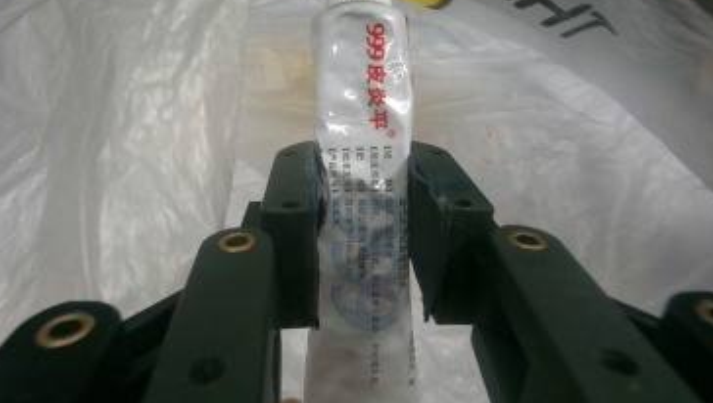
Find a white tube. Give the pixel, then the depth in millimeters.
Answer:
[367, 194], 91 millimeters

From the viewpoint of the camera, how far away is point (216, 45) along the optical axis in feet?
0.923

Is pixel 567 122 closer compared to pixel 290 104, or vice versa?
pixel 290 104

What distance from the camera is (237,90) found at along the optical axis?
261 millimetres

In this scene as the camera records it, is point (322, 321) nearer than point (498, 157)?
Yes

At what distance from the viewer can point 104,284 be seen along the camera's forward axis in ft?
0.579

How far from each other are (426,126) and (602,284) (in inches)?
5.36

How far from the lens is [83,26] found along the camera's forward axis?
274mm

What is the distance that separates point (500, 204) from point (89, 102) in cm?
24.3

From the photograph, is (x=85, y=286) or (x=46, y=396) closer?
(x=46, y=396)

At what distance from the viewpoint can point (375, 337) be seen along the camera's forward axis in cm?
9.5

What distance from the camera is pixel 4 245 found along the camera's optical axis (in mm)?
179

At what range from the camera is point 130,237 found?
0.191 metres

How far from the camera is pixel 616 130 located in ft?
1.005

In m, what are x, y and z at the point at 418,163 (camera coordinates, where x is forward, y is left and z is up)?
(0.087, -0.012, 0.008)

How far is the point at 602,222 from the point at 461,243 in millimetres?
220

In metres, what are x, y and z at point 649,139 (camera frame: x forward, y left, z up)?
(0.302, -0.202, 0.043)

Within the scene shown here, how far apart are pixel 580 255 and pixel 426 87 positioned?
0.493 feet
